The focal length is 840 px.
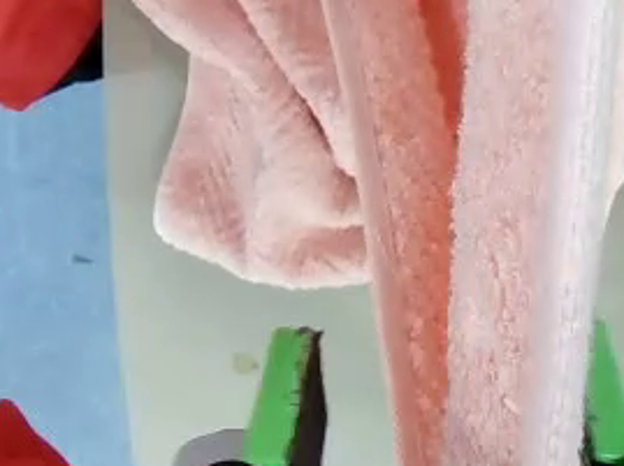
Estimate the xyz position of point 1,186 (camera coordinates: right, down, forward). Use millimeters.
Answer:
(-693, -89, 1789)

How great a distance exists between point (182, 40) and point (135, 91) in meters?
0.081

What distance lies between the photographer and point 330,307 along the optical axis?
1.791 ft

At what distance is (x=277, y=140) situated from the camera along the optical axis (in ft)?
1.579

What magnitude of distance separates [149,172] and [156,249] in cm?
5.4

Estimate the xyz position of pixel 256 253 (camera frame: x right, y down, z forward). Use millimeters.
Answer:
(-36, 14, 536)

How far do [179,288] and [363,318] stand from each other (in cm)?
13.3

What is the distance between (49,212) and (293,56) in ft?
4.684

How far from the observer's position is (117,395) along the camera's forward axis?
184.9cm

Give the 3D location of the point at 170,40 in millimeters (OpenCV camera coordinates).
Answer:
(-93, -121, 529)

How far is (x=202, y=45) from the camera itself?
0.472 m

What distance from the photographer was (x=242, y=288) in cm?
56.7

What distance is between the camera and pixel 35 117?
169.5 centimetres

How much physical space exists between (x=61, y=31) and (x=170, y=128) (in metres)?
0.107

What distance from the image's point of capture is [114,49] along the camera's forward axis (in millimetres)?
546

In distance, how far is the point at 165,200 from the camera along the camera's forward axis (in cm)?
55.8

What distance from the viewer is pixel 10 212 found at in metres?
1.800
